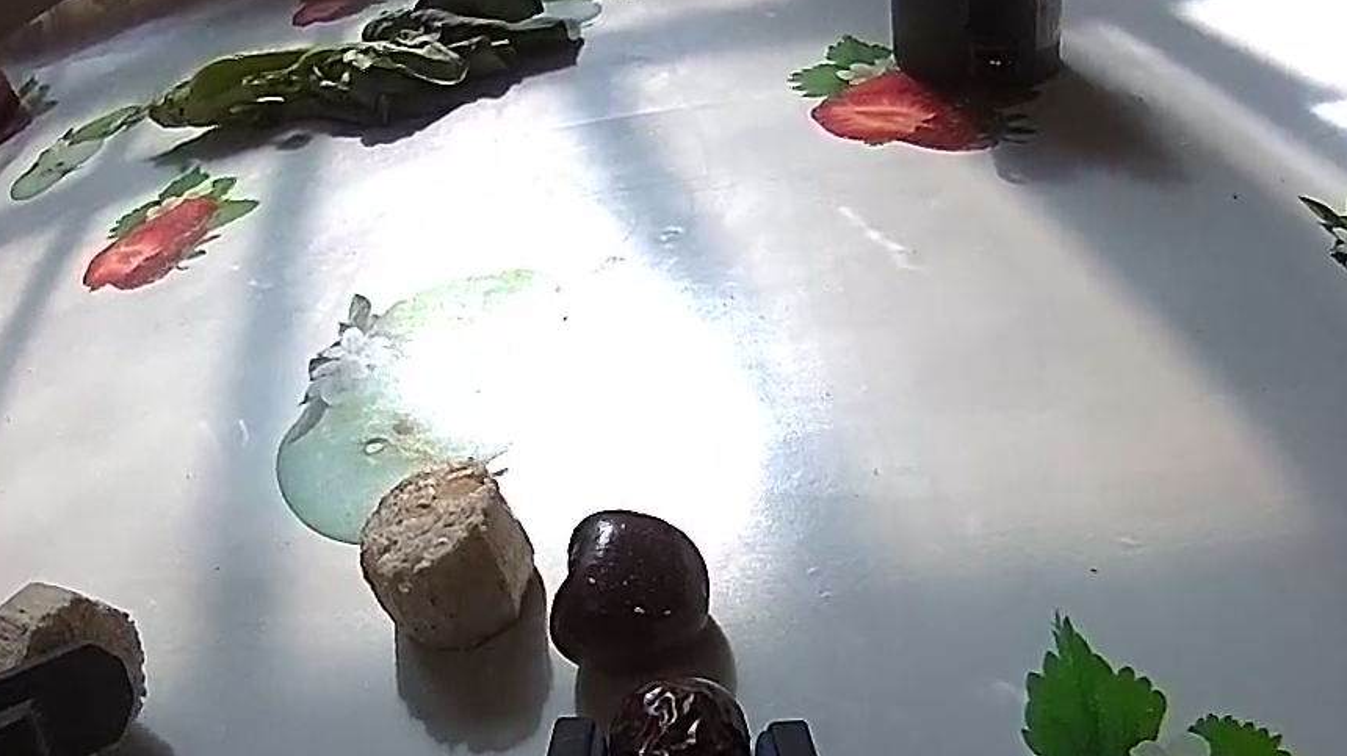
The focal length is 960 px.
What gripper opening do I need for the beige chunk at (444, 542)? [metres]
0.027 meters
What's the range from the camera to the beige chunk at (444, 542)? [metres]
0.154 meters
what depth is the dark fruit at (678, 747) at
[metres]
0.116 meters
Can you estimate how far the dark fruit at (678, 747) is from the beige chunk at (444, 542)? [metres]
0.058 meters
